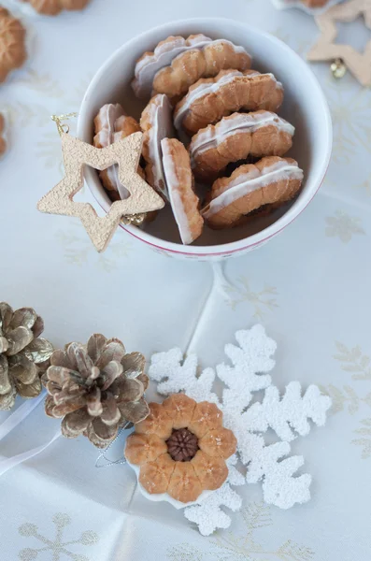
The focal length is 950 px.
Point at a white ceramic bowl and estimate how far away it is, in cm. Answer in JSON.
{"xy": [292, 109], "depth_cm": 55.9}
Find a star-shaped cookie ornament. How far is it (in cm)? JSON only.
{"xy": [100, 163], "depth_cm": 51.6}
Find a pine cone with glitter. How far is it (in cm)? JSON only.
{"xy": [95, 389], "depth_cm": 52.0}
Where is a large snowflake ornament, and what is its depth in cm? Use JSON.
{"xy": [248, 422], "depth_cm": 57.1}
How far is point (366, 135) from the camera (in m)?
0.61
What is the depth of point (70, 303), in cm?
59.0
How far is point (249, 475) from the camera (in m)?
0.56
